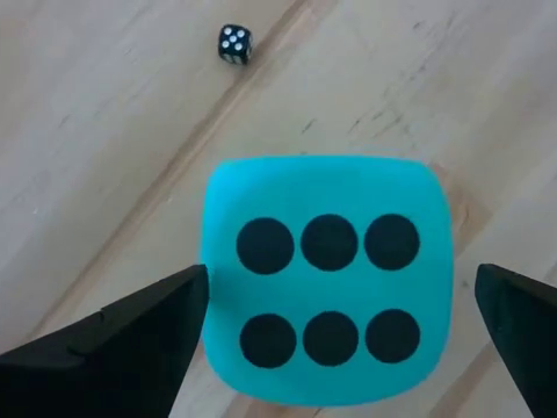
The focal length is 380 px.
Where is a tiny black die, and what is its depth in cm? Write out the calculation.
Location: (236, 38)
Endpoints: (233, 63), (237, 24)
Size in pixels = sqrt((237 - 233)**2 + (63 - 24)**2) = 39 px
Real size ~ 1.7 cm
Distance from the camera = focal length * real size / size in pixels = 380 * 1.7 / 39 = 16.6 cm
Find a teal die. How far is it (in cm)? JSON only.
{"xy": [326, 226], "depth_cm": 11.0}
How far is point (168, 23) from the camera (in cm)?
18.2
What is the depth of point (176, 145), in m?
0.19
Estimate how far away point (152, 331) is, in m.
0.08
